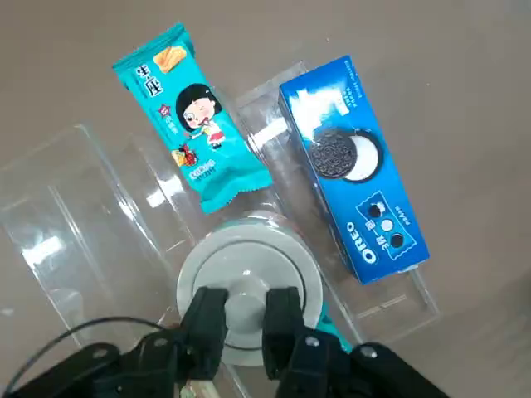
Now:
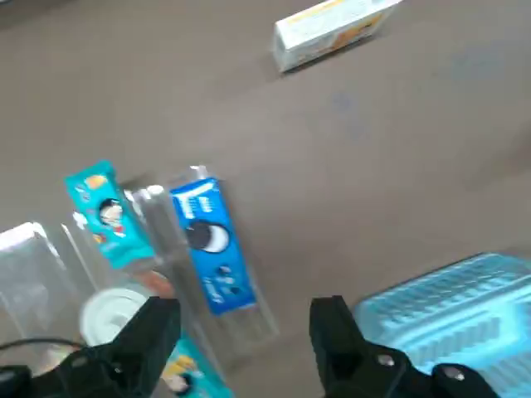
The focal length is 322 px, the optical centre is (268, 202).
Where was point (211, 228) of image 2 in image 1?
[352, 141]
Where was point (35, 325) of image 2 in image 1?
[83, 321]
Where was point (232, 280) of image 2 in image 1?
[390, 224]
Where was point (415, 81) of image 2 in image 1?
out of view
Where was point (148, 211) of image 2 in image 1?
hidden
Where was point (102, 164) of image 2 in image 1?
[178, 29]
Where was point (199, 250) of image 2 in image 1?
[334, 179]
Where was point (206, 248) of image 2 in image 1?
[344, 174]
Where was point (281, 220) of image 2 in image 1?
[424, 143]
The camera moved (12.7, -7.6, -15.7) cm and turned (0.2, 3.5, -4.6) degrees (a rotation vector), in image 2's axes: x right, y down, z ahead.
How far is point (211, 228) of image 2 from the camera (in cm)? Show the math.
In image 1: (352, 141)
Lens distortion: small
Corrected for the turn = (352, 141) rotated by (-0.2, -3.5, 4.6) degrees = (336, 149)
Shift in x = 336 - 211 = 125 px
Pixels from centre = 336 - 268 = 68 px
Depth = (focal length * move right - pixels from centre * move ahead) / shift = (322 * 12.7 - 68 * (-15.7)) / 125 = (4089.4 - (-1067.6)) / 125 = 5157 / 125 = 41.3 cm
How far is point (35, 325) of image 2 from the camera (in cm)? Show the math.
In image 1: (83, 321)
Lens distortion: small
Corrected for the turn = (83, 321) rotated by (-0.2, -3.5, 4.6) degrees = (46, 310)
Shift in y = 310 - 325 = -15 px
Pixels from centre = 310 - 202 = 108 px
Depth = (focal length * move down - pixels from centre * move ahead) / shift = (322 * (-7.6) - 108 * (-15.7)) / (-15) = (-2447.2 - (-1695.6)) / (-15) = -751.6 / (-15) = 50.1 cm
